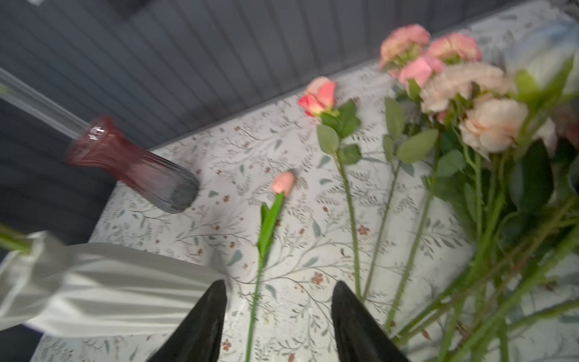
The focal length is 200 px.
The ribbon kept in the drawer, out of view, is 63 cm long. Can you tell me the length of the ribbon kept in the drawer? The ribbon in the drawer is 63 cm long.
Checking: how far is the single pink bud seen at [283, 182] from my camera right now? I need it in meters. 0.355
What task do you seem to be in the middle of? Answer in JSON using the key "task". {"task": "arranging flowers in a vase"}
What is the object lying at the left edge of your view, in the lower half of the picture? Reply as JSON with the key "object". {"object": "white ribbed vase"}
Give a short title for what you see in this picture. Flowers and vases on floral cloth
